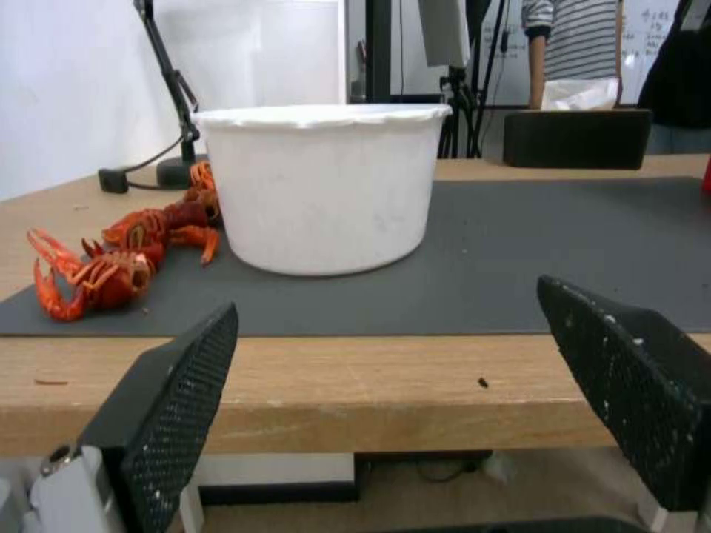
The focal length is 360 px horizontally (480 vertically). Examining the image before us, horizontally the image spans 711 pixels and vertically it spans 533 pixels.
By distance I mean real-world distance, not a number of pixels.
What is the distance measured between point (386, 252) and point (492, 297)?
8.2 centimetres

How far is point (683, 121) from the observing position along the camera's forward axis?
4.762 feet

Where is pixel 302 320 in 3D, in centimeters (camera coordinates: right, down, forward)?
(-3.1, 2.4, 22.5)

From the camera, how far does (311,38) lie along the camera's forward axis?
676 millimetres

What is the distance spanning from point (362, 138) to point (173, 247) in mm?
211

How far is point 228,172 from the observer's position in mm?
262

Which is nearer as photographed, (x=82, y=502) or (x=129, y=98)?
(x=82, y=502)

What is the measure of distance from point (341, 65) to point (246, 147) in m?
0.521

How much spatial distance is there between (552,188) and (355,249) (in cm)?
39.8

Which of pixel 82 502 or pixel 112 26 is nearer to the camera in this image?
pixel 82 502

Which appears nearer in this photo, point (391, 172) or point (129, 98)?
point (391, 172)

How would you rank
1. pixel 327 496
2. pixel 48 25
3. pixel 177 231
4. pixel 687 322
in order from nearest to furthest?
pixel 687 322 < pixel 177 231 < pixel 48 25 < pixel 327 496

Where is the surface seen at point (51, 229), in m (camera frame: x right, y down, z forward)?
(-0.343, -0.035, 0.409)

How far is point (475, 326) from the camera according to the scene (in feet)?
0.707

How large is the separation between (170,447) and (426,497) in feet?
3.579

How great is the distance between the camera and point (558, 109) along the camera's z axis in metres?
0.685

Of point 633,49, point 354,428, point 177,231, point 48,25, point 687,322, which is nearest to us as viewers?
point 354,428

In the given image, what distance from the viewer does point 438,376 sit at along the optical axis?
0.180m

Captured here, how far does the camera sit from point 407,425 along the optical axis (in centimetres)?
16.7

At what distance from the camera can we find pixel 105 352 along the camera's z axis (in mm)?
204

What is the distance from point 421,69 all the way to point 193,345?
2869 millimetres

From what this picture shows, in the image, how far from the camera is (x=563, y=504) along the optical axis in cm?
101.1

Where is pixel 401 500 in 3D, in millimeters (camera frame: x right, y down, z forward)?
(140, 493, 1028)
